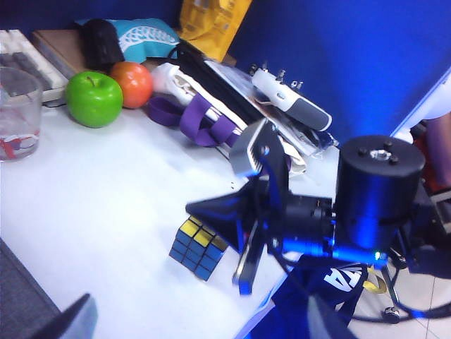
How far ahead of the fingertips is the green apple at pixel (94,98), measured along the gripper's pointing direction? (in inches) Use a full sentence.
For the fingertips to be even with the green apple at pixel (94,98), the arm must advance 15.2 in.
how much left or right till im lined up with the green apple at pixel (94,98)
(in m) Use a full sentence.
The side-to-side move that centers the gripper on the green apple at pixel (94,98) is 0.190 m to the left.
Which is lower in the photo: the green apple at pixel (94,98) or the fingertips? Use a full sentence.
The fingertips are lower in the photo.
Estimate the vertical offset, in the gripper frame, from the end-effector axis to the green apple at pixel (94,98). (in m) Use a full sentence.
For the arm to point straight at the green apple at pixel (94,98), its up/down shift in the gripper's own frame is 0.054 m down.
